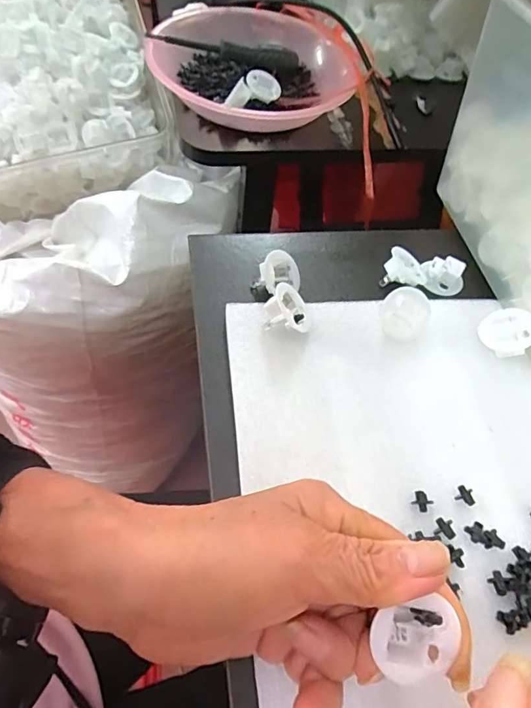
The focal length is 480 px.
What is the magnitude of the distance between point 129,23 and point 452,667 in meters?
0.679

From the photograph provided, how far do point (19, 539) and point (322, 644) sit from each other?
11.8 cm

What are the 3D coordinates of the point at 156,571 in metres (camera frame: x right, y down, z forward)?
(-0.037, 0.073, 0.160)

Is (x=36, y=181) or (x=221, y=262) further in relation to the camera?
(x=36, y=181)

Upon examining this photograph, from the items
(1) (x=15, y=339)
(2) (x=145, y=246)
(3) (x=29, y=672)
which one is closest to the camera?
(3) (x=29, y=672)

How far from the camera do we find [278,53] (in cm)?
46.1

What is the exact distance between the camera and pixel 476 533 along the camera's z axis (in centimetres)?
23.9

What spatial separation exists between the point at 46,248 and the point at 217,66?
0.265 metres

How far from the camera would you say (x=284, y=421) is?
26.6cm

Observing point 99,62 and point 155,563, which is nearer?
point 155,563

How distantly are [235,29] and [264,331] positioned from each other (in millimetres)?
389

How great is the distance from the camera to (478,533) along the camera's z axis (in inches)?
9.40

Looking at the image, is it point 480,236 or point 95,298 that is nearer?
point 480,236

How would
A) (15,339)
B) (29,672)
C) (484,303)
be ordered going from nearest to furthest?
1. (29,672)
2. (484,303)
3. (15,339)

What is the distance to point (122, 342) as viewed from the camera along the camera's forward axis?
552mm

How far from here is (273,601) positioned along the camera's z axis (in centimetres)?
15.7

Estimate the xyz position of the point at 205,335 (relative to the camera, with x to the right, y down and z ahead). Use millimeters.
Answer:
(-39, -12, 306)

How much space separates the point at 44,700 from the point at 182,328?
1.303 ft

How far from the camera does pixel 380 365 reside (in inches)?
11.51

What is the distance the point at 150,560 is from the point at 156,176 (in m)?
0.429

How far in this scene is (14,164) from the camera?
47.1 cm

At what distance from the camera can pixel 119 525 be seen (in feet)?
0.557

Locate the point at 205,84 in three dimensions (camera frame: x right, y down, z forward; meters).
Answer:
(-0.058, -0.260, 0.459)
